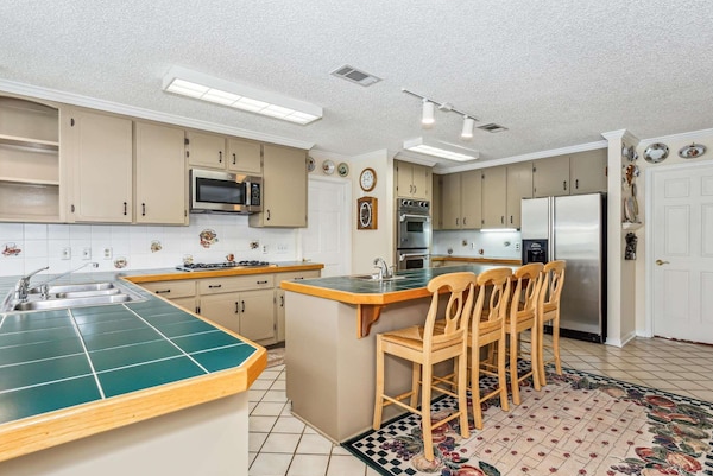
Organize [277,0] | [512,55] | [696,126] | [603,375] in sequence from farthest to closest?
[696,126] > [603,375] > [512,55] > [277,0]

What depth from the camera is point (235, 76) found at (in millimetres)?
2760

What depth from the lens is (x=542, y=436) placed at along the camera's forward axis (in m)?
2.25

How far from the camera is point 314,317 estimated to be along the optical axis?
2380mm

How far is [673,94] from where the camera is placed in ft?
10.1

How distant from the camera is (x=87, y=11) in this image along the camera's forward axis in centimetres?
201

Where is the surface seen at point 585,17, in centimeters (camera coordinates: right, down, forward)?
(120, -116, 202)

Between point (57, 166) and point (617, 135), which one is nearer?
point (57, 166)

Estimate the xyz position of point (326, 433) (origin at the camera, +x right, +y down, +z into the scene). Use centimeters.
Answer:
(-18, 117, 228)

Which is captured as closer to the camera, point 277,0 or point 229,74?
point 277,0

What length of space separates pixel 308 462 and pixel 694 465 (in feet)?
6.57

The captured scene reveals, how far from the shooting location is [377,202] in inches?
206

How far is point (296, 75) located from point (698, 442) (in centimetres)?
338

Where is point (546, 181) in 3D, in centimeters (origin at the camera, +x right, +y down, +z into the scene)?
(252, -76, 509)

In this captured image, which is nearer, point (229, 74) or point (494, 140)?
point (229, 74)

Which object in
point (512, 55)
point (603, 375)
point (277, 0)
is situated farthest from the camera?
point (603, 375)

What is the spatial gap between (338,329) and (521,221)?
12.8 ft

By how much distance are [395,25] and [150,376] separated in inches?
79.8

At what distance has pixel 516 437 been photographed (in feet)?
7.34

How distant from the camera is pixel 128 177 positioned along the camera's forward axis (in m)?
3.49

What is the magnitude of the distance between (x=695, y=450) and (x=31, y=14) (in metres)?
4.28

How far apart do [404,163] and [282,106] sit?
8.66 feet

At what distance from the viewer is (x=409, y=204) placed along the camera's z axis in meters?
5.38
